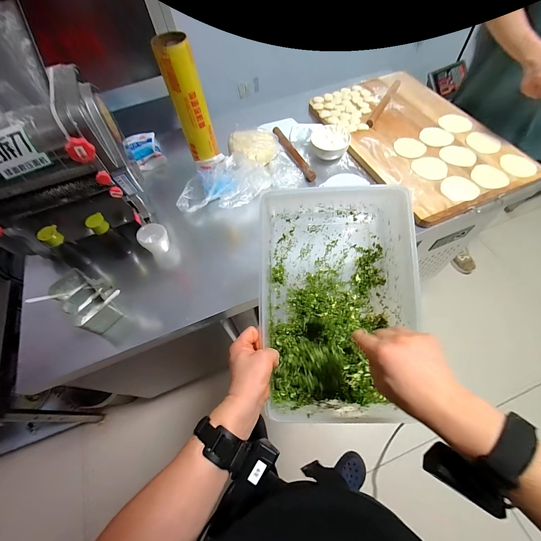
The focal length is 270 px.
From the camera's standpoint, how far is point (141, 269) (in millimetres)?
827

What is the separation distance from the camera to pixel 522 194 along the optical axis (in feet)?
2.459

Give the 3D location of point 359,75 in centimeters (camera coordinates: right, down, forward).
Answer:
(42.3, -92.8, 126.5)

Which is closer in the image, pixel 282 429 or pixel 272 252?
pixel 272 252

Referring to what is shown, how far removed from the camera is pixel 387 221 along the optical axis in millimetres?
489

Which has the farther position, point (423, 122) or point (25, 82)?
point (423, 122)

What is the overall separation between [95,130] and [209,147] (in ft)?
1.011

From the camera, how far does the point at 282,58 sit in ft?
3.887

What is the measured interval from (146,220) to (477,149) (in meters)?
1.006

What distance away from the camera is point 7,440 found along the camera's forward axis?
1.015 metres

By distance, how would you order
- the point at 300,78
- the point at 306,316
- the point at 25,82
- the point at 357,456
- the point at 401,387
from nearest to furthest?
the point at 401,387 < the point at 306,316 < the point at 25,82 < the point at 357,456 < the point at 300,78

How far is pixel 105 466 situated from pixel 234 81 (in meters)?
1.819

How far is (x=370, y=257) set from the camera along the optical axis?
51.4 centimetres

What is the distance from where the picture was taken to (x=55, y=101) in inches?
20.38

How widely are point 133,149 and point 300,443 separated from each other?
1342mm

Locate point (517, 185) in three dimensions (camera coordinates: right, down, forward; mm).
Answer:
(677, -232, 727)

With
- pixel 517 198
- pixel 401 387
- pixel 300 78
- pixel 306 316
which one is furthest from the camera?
pixel 300 78

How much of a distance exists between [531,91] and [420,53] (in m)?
0.867

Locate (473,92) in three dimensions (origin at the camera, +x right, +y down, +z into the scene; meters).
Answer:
(0.670, -0.585, 0.875)

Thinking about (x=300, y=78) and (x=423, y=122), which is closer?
(x=423, y=122)

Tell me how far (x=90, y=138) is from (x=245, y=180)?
36.2 centimetres

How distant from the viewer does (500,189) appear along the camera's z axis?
719 mm

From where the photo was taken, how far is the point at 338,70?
4.082ft
